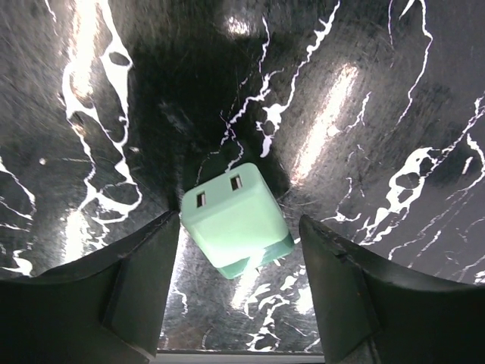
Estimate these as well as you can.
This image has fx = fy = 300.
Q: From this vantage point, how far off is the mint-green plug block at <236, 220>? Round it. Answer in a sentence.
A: That's 0.13 metres.
